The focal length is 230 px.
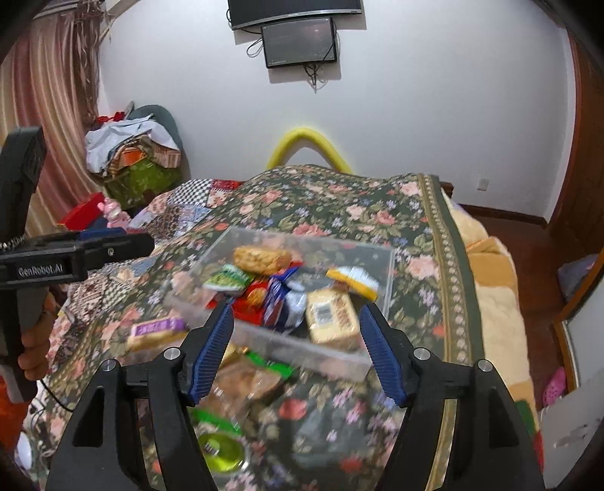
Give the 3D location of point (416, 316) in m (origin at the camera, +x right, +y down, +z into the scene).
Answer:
(0.155, 0.084, 0.262)

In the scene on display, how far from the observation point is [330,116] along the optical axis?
3.798 feet

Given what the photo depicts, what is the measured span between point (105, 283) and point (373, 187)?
2.884 feet

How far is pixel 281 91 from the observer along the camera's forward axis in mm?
1104

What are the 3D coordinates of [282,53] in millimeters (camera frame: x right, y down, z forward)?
(-65, -1022, 892)

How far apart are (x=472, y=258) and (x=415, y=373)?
0.345 metres

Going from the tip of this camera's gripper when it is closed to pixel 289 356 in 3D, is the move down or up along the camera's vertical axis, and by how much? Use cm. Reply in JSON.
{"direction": "down", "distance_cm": 7.1}

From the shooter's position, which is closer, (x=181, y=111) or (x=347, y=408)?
(x=347, y=408)

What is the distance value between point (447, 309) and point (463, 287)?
0.159 ft

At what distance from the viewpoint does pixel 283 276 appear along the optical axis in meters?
0.255

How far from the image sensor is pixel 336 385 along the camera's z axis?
0.700ft

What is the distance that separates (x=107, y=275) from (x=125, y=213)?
0.377m

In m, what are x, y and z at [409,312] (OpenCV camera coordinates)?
(0.147, 0.080, 0.269)

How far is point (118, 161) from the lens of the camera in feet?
3.361

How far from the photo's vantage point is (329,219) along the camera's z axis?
1.480 ft

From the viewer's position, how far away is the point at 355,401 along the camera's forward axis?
19.5 cm

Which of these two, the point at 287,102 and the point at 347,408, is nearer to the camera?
the point at 347,408

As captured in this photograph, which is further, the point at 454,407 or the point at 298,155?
the point at 298,155

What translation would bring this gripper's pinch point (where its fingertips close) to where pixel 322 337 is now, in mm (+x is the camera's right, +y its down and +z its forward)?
(27, 53, 100)

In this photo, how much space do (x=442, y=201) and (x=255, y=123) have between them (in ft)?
3.906

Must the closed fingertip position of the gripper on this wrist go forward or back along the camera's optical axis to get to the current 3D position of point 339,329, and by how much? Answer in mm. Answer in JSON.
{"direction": "forward", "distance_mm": 103}

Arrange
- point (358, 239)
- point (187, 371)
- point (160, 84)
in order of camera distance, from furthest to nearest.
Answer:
1. point (160, 84)
2. point (358, 239)
3. point (187, 371)

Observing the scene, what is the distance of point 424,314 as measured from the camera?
260 millimetres

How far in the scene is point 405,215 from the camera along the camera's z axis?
45.1 cm

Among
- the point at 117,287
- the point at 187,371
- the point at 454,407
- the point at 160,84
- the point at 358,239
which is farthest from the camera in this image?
the point at 160,84

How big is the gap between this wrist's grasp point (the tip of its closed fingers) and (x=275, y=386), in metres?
0.114

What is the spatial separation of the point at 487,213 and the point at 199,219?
1847mm
